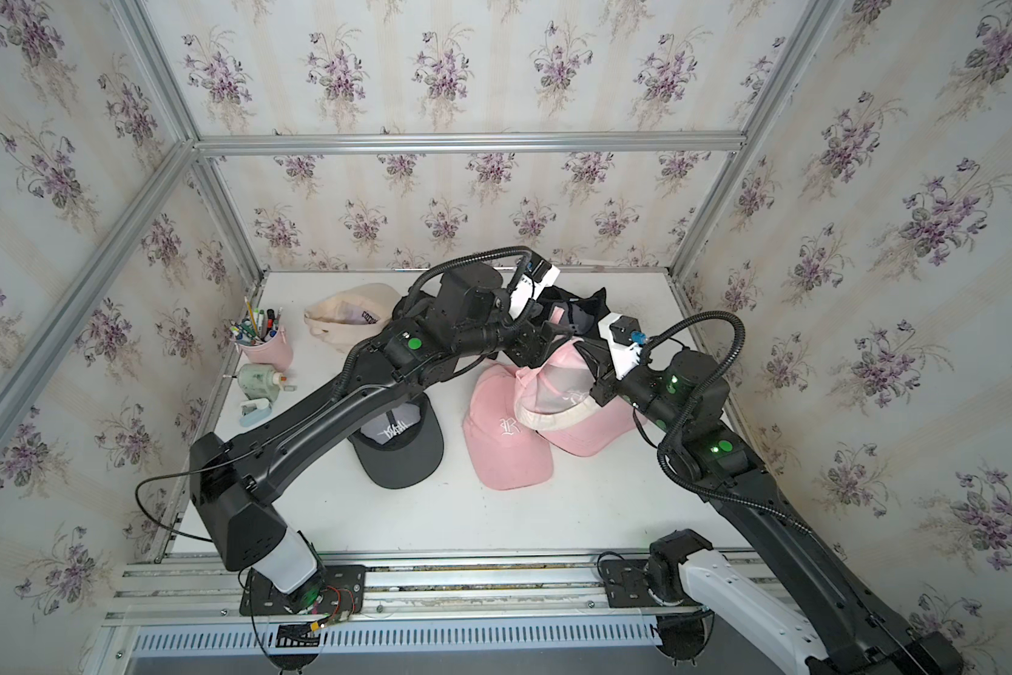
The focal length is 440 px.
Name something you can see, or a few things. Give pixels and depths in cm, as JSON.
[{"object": "aluminium rail frame front", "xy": [488, 604], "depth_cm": 74.1}, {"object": "pink pen cup", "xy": [259, 335], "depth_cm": 99.0}, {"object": "green tape dispenser", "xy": [259, 382], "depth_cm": 92.5}]
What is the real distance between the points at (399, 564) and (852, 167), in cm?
104.4
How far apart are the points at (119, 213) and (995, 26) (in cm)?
130.8
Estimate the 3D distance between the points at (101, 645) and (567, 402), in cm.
85.6
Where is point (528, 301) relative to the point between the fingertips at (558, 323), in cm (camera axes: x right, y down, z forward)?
-4.5, -3.4, 0.1
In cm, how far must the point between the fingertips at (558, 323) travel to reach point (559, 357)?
9.9
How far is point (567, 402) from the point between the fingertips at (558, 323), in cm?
20.5
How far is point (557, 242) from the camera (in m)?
1.243
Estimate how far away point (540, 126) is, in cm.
98.2
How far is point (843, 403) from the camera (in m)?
0.776
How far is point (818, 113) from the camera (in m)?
0.784
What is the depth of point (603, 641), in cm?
71.0
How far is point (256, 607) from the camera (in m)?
0.723
